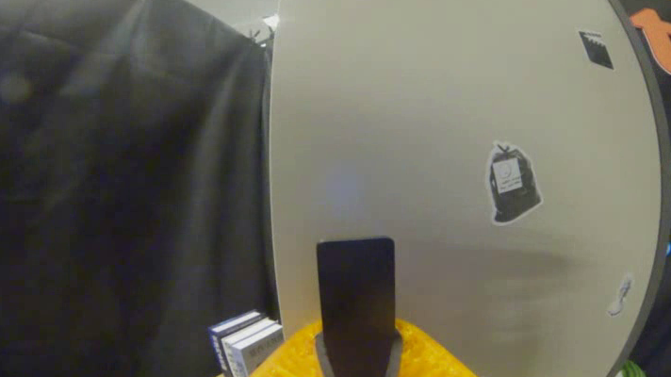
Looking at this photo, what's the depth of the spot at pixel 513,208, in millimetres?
148 millimetres
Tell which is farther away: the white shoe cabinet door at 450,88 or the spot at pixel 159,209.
the spot at pixel 159,209
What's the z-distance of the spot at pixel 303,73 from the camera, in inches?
6.3 inches
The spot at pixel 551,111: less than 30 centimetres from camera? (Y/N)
Y
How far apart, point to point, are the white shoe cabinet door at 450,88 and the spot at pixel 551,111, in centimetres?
6.7 centimetres
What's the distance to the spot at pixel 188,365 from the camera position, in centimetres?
70.2 centimetres
